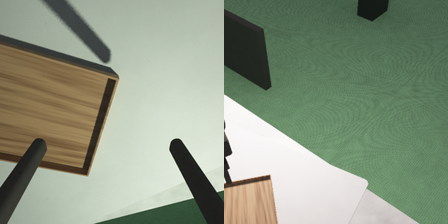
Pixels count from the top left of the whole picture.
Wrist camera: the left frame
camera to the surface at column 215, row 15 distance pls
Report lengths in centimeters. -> Around 14.0 cm.
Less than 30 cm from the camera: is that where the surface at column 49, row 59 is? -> Yep.
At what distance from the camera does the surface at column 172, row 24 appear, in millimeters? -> Around 143 mm.
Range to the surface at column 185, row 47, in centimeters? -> Around 15.2 cm.
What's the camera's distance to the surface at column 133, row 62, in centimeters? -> Around 15.7 cm.
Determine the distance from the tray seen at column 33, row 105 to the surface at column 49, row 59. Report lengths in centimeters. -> Around 5.8 cm.
